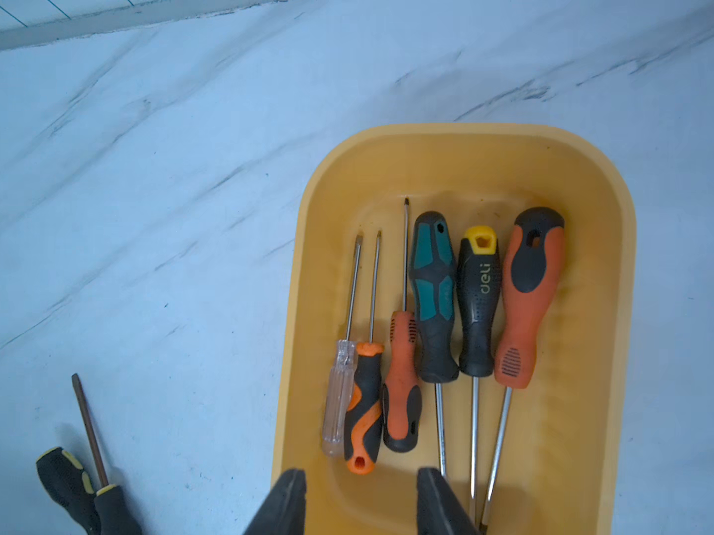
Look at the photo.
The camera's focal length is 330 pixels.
If a gripper meant to grasp the rightmost of the teal screwdriver at pixel (431,263) or the brown shaft at pixel (77,385) in the image slipped onto the other one, which did it end up grasping? The brown shaft
Suppose the brown shaft at pixel (77,385) is moved to where the teal screwdriver at pixel (431,263) now sits. Which way does it go in the image, right or left? Right
After mirroring the image left-to-right, is the yellow-orange plastic storage box at pixel (477,172) on the right or left side? Left
Assuming the teal screwdriver at pixel (431,263) and the brown shaft at pixel (77,385) were identical in real size, which would cover more pixels, the teal screwdriver at pixel (431,263) or the brown shaft at pixel (77,385)? The teal screwdriver
